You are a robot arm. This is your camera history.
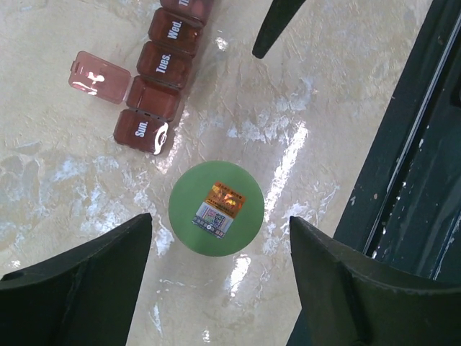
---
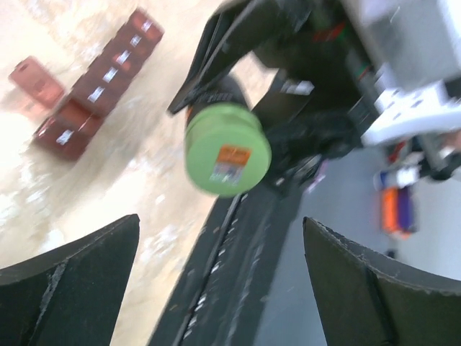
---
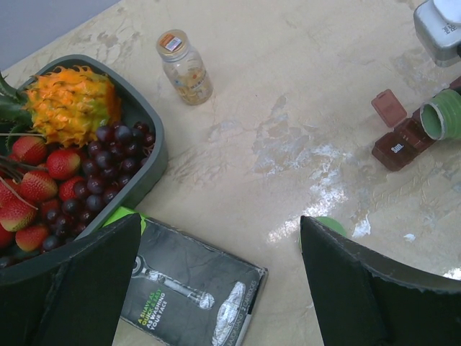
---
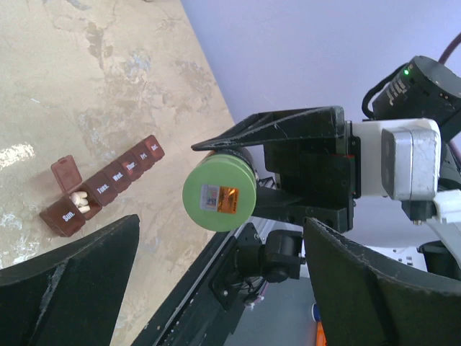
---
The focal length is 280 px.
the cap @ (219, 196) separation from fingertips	3.8 centimetres
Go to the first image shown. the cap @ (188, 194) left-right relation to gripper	Left
